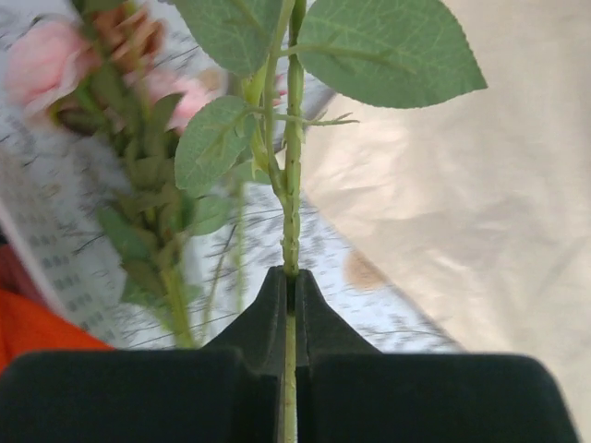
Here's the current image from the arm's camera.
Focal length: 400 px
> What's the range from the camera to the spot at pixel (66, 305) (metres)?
0.226 m.
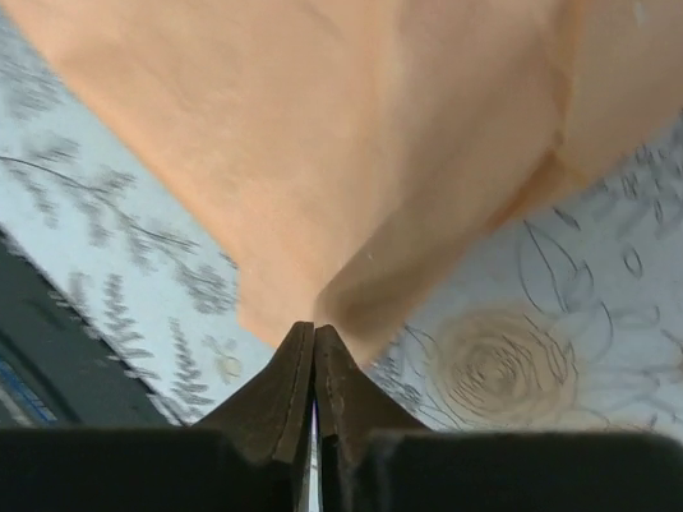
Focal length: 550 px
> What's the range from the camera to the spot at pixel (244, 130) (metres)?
0.160 m.
